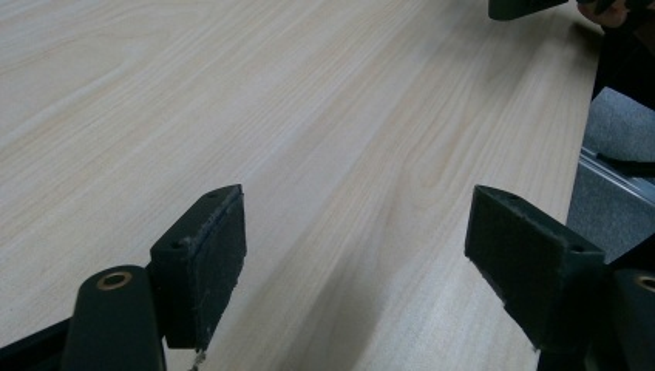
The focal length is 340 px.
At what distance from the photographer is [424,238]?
5.89 inches

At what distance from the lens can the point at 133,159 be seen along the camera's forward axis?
0.466ft

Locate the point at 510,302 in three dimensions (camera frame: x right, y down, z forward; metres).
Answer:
(0.044, 0.028, 0.080)

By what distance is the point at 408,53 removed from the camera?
0.217 m

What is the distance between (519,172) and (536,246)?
0.416 ft

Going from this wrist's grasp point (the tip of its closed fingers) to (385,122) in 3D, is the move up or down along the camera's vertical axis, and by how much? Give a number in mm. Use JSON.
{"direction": "up", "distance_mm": 41}

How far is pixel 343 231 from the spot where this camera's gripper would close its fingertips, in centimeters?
3.3

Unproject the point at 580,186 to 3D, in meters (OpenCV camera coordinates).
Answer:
(0.832, 0.001, 1.097)

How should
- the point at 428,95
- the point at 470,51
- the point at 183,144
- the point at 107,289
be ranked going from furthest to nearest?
the point at 470,51, the point at 428,95, the point at 183,144, the point at 107,289

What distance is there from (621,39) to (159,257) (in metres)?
0.356

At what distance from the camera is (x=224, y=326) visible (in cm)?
11.7

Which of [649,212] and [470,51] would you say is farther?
[649,212]

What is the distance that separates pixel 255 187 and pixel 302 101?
0.190ft

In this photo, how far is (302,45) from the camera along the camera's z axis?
20.0cm

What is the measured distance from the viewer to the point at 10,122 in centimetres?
14.0

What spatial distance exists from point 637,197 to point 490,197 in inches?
56.39

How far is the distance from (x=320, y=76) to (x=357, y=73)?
0.076 ft

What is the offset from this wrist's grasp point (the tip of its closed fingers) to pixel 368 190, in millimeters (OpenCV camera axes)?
(9, -5, 43)

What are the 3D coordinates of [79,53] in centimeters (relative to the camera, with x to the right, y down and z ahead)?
(-12.3, -6.6, 16.5)

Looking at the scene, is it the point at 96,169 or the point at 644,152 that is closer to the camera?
the point at 96,169

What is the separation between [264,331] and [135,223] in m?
0.065

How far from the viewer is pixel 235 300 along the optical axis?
12.2cm

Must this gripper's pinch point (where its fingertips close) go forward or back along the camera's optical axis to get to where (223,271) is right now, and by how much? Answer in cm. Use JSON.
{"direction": "back", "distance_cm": 3.3}

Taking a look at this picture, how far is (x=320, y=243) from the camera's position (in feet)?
0.457

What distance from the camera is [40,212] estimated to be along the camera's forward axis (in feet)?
0.408

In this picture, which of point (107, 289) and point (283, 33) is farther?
point (283, 33)

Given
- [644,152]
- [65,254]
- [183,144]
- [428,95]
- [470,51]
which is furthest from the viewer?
[644,152]
